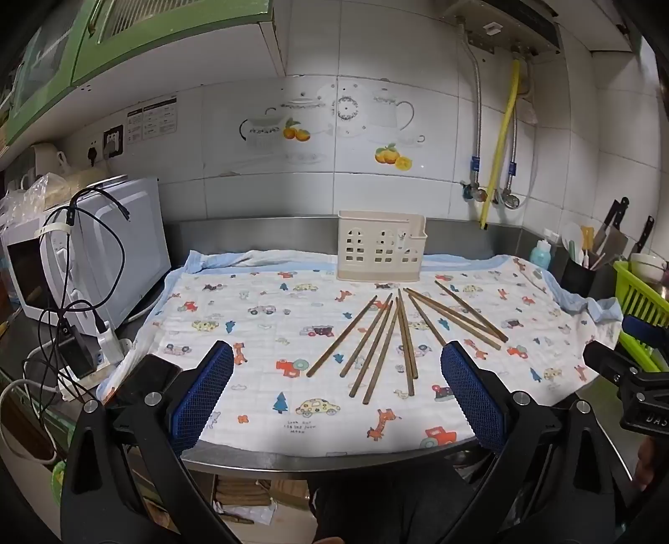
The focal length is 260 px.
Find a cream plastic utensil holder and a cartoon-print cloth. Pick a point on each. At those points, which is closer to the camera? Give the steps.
Cream plastic utensil holder: pixel (381, 246), depth ≈ 53.3 cm
Cartoon-print cloth: pixel (277, 320), depth ≈ 43.1 cm
Depths: 43.1 < 53.3
Answer: cartoon-print cloth
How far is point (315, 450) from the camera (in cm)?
22.6
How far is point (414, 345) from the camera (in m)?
0.384
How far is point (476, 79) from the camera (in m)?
0.459
